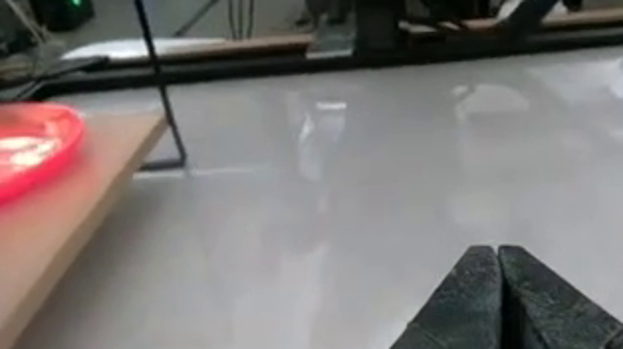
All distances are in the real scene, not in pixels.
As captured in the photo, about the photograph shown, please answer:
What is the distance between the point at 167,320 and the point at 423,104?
313 mm

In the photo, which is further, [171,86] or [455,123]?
[171,86]

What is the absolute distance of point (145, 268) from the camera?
41.3 cm

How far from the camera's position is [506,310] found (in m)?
0.082

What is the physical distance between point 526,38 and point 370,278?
422mm

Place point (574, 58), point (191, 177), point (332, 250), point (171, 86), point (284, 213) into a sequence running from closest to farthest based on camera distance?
point (332, 250) < point (284, 213) < point (191, 177) < point (574, 58) < point (171, 86)

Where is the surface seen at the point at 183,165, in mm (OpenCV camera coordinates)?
(-97, -7, 536)

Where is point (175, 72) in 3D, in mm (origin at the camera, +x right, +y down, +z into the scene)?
(-141, -110, 733)

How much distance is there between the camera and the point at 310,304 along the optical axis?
0.352 meters

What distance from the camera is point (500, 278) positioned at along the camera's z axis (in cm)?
8.9

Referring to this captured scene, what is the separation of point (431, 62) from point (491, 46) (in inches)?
2.64

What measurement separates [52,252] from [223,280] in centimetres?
8.8

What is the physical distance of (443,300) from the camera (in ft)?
0.272

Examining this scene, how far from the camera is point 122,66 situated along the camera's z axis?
2.550ft

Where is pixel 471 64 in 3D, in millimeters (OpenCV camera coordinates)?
(167, -116, 657)

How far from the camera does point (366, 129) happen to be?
0.547 m

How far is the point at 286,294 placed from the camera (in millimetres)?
363

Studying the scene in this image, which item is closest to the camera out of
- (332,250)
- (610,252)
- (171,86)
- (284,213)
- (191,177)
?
(610,252)

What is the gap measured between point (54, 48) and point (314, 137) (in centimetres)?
425.5

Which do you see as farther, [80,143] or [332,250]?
[80,143]

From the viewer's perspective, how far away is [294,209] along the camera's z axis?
1.466ft

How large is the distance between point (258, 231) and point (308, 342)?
118 millimetres

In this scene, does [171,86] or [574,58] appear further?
[171,86]
